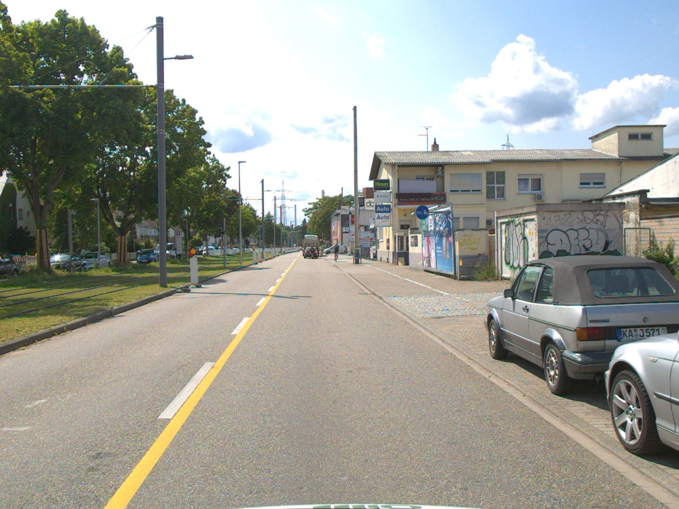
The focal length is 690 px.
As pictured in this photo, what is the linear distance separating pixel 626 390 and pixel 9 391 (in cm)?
649

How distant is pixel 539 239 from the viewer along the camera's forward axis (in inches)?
920

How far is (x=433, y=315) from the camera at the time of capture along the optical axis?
15.2 m

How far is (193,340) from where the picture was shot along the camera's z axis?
11.4 m

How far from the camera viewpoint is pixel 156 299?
21.3 m

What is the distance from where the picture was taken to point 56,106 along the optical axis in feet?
118

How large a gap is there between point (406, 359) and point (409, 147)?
48.6 metres

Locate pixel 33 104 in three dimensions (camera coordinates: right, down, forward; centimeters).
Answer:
(-1550, -723, 3447)

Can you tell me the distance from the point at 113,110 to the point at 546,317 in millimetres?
32337

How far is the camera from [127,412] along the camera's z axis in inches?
257

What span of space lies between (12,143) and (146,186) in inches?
813

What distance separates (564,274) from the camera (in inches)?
301

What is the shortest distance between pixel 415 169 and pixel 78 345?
42607 millimetres

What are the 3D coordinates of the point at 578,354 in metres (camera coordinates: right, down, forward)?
(2.42, 0.97, 7.00)

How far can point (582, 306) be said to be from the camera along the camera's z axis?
22.9 ft

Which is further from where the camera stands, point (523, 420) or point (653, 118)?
point (653, 118)

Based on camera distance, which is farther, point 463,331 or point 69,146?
point 69,146

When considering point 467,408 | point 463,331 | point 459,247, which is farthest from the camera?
point 459,247

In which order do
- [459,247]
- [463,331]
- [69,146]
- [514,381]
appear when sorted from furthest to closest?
[69,146]
[459,247]
[463,331]
[514,381]

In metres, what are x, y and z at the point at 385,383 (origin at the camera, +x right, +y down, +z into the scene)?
(0.52, 1.40, 7.81)

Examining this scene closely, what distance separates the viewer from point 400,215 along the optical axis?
2059 inches

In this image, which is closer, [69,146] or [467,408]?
[467,408]

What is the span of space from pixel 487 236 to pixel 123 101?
2108 centimetres
